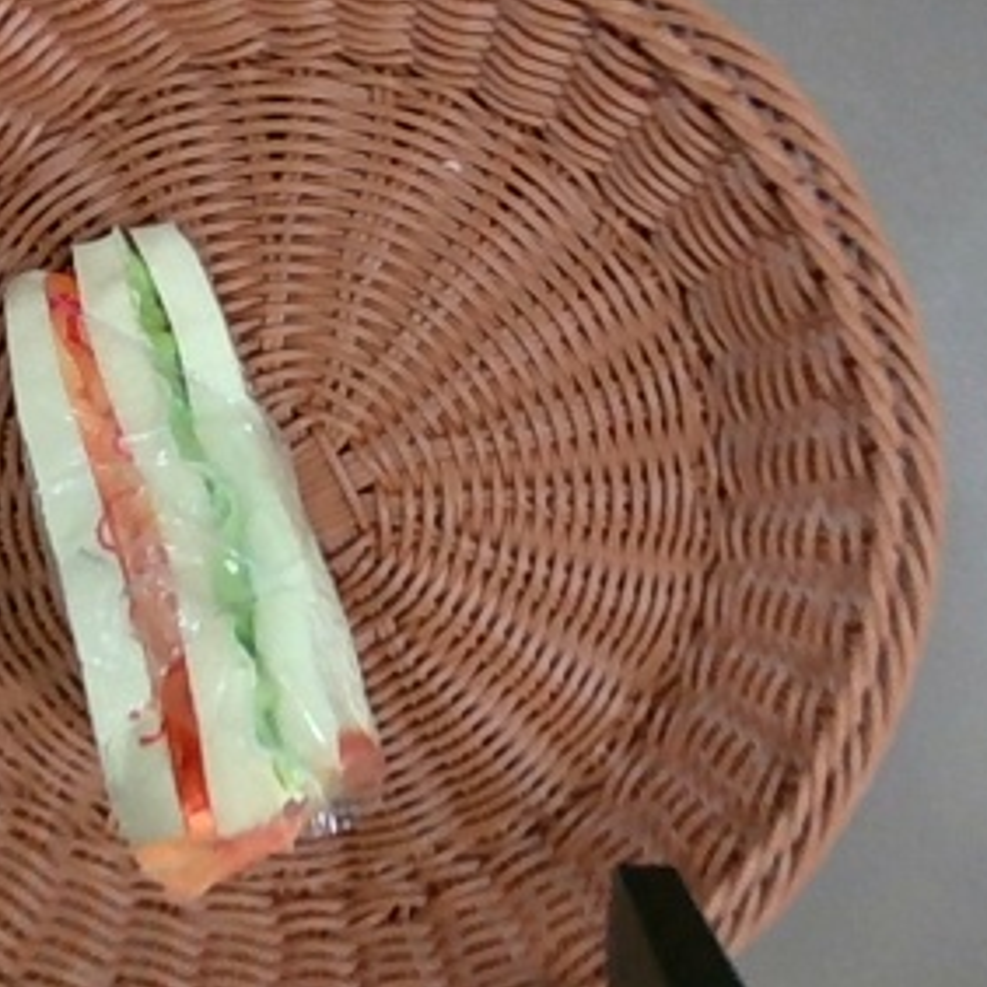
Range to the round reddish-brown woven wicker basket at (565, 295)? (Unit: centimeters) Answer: The camera is 33.7 centimeters from the round reddish-brown woven wicker basket at (565, 295).
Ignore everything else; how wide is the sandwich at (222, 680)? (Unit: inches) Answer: Close to 2.0 inches.
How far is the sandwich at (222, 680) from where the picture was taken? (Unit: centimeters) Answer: 25.4 centimeters or so.
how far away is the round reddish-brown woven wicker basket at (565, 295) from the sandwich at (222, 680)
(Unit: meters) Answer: The distance is about 0.141 meters.
